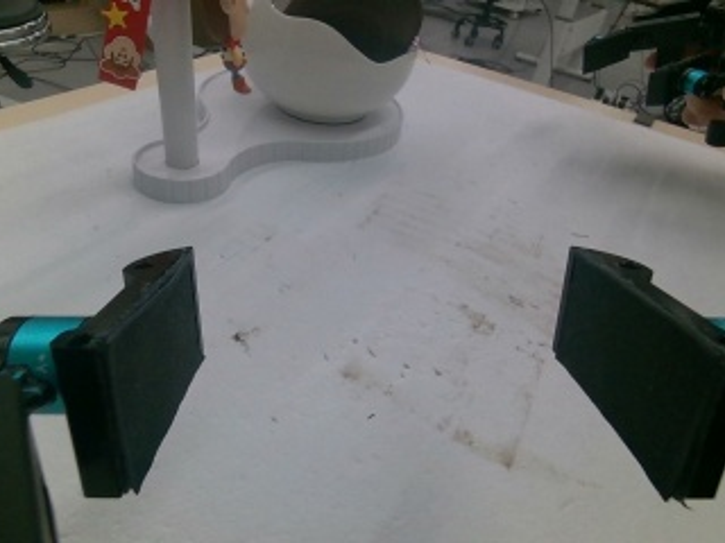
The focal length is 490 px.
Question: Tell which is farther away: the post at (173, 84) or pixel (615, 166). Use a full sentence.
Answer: Between the post at (173, 84) and pixel (615, 166), the more distant from the lens is pixel (615, 166).

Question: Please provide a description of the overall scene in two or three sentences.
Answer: Two dark gripper jaws with teal fittings extend from the left and right sides over a white surface marked with brownish smudges. Towards the back stands a white object with an upright column, a curved base and a rounded vessel with a wavy rim, with a red tag hanging near the column. Beyond the edge of the surface, a cluttered room with cables and equipment is visible.

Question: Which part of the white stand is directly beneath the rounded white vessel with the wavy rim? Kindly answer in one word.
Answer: Base

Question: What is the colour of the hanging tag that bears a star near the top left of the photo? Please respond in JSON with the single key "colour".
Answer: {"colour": "red"}

